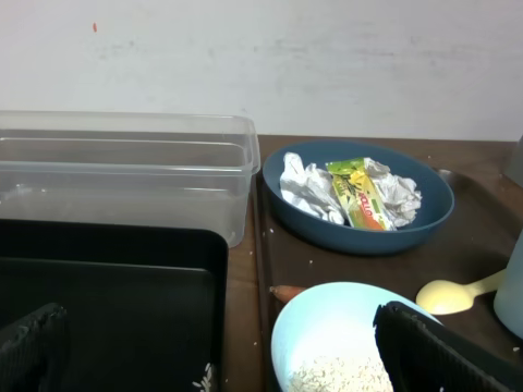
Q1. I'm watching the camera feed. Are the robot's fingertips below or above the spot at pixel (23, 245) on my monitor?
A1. below

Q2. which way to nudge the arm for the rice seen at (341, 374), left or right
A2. right

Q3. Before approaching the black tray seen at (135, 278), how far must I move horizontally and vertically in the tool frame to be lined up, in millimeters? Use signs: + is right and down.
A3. -79, 138

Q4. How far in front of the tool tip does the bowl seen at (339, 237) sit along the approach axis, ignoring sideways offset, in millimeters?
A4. 218

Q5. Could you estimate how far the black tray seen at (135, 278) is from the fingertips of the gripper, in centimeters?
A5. 24.6

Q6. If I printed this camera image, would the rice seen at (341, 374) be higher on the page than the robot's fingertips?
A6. no

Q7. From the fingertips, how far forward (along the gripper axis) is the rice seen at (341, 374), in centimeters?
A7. 9.2

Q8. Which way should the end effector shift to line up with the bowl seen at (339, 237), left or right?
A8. right

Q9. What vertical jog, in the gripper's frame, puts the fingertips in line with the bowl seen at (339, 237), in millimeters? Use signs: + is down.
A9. 114

